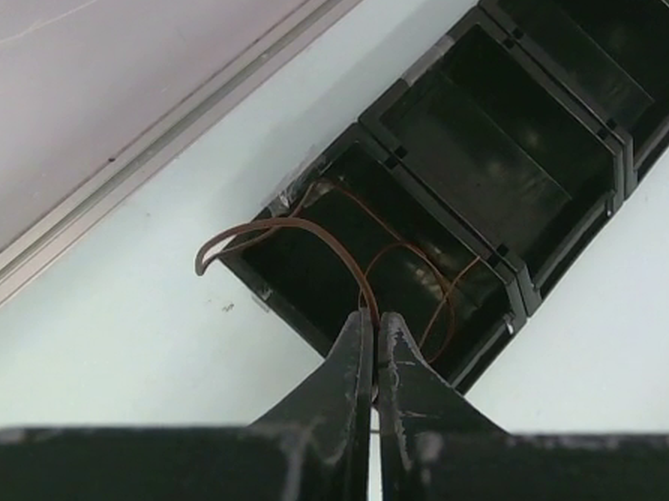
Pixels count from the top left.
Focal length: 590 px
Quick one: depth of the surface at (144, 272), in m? It's about 0.426 m away.
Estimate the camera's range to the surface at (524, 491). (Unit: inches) Around 1.2 in.
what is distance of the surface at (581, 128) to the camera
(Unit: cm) The camera is 39.9 cm from the surface at (581, 128).
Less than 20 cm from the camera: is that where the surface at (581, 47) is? no
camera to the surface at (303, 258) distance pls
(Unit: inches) Close to 17.1 in.
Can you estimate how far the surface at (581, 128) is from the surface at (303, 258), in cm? About 21.9 cm, straight-line.
